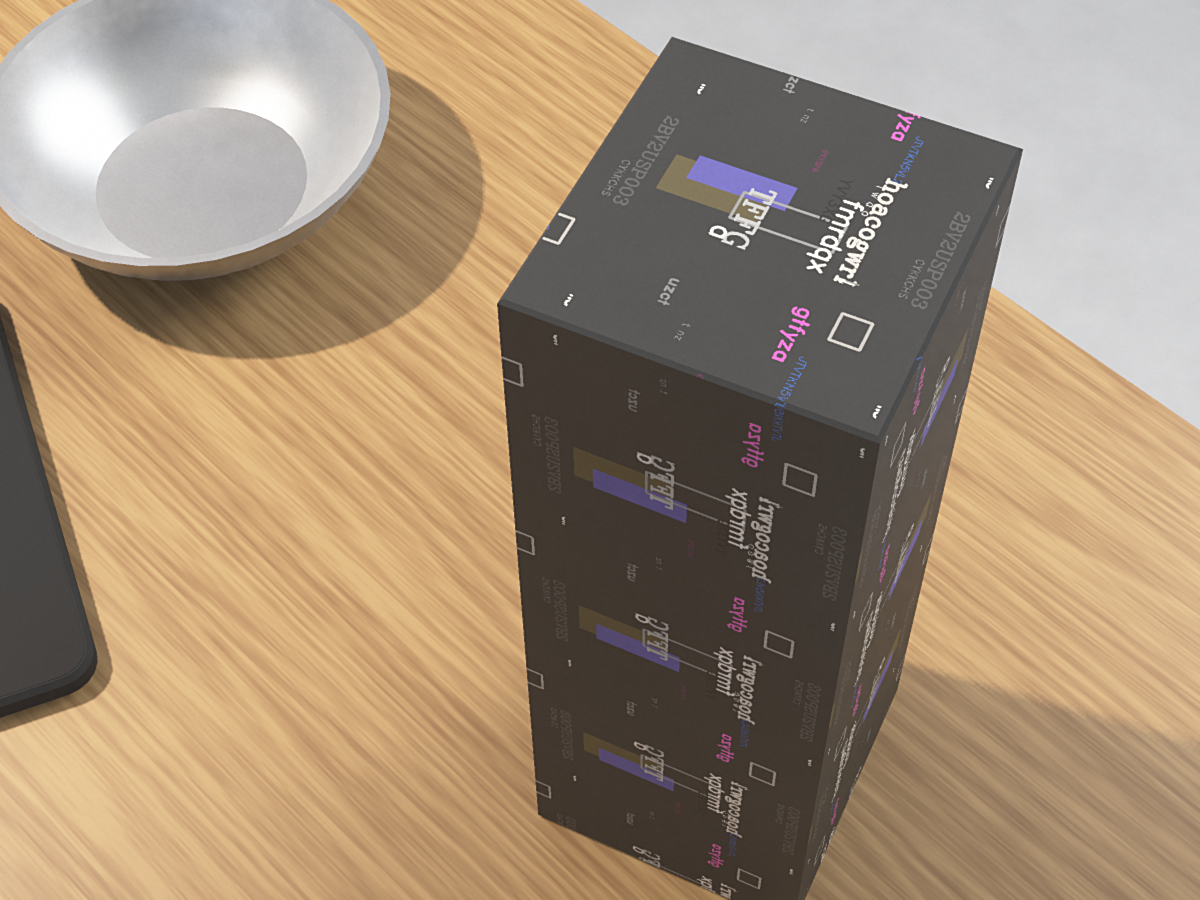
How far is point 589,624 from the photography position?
0.412 meters

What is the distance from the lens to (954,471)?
0.564 metres

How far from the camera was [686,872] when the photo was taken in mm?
488

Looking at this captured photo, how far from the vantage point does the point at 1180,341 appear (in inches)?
57.93

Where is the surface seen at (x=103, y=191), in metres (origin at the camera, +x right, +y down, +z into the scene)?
(-0.156, -0.081, 0.624)

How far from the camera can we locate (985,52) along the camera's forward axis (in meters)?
1.652

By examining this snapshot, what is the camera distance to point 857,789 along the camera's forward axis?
50.7 centimetres

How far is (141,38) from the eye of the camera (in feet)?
2.098

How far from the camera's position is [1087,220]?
1542 millimetres

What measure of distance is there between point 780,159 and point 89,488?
28.0cm

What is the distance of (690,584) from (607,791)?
10.8 centimetres

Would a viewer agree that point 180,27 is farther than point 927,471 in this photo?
Yes

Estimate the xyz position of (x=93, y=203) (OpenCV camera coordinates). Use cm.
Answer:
(-15.8, -7.7, 62.0)

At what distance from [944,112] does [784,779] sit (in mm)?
1258

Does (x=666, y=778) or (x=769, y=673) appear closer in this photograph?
(x=769, y=673)

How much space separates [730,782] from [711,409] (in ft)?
0.436

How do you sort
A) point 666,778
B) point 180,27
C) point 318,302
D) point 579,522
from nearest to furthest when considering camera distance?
point 579,522
point 666,778
point 318,302
point 180,27
